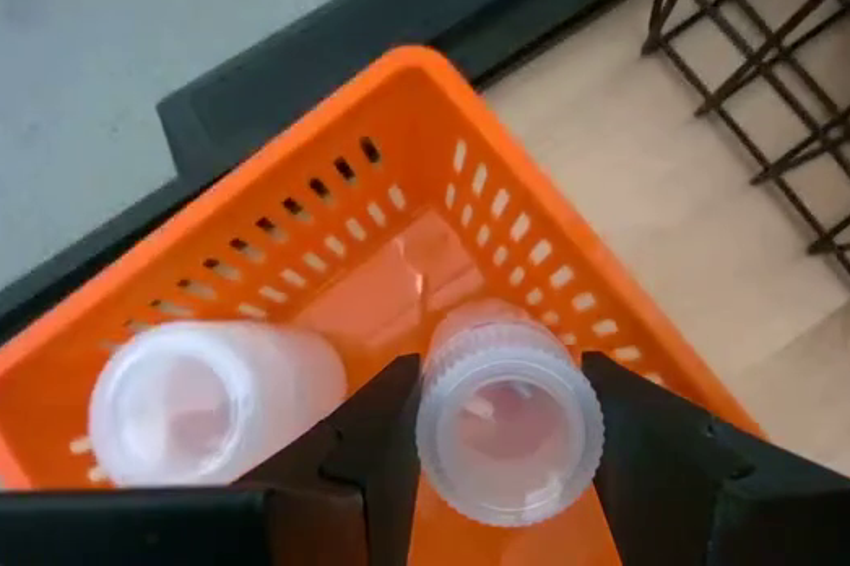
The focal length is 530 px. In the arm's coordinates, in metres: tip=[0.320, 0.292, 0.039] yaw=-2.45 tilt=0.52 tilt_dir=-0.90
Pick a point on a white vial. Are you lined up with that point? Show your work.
White vial: at (499, 423)
Going straight down, the gripper lands at: (500, 370)
Gap right in the picture ≈ -0.002 m
Gap up in the picture ≈ -0.009 m
Picture right, in the arm's axes = (cos(yaw), sin(yaw)) = (cos(-2.45), sin(-2.45)) = (-0.770, -0.638)
Picture up, in the arm's axes = (-sin(yaw), cos(yaw)) = (0.638, -0.770)
Move = gap right · picture right + gap up · picture up = -0.002 · (-0.770, -0.638) + (-0.009) · (0.638, -0.770) = (-0.004, 0.008) m
New position = tip + move = (0.320, 0.292) + (-0.004, 0.008) = (0.316, 0.300) m
Distance to move = √((-0.004)² + 0.008²) = 0.009 m
Lined up (within 0.02 m)? 0.009 < 0.02, so yes
